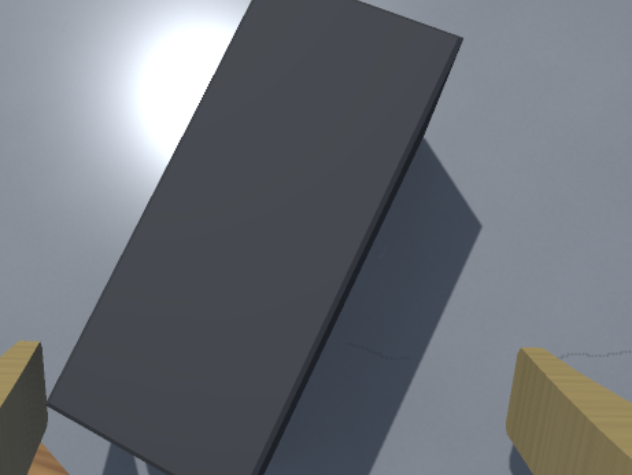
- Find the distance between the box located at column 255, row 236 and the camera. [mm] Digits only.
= 106
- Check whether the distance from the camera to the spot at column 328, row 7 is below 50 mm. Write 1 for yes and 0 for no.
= 0
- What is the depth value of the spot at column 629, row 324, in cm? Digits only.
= 15.0
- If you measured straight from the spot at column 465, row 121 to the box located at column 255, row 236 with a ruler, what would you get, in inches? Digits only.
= 2.8
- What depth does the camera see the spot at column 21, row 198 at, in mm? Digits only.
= 157
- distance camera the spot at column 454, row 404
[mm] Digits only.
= 147
